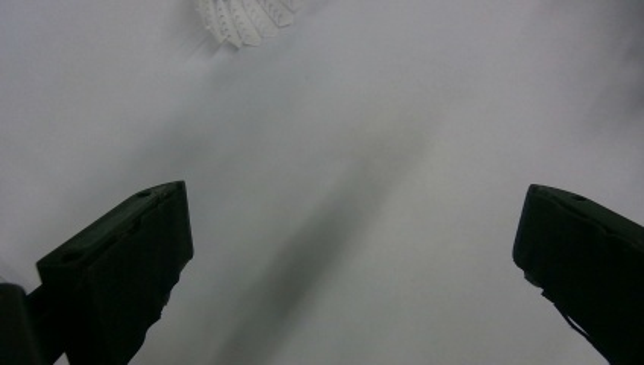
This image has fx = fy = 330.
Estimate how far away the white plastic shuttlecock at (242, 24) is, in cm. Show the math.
Physical size: about 4.9 cm
Opposite edges: (205, 24), (289, 24)
Size in pixels = 289 - 205 = 84 px
Depth = focal length * physical size / size in pixels = 330 * 4.9 / 84 = 19.3 cm
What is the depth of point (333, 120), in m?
0.193
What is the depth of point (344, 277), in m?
0.182
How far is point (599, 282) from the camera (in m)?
0.066
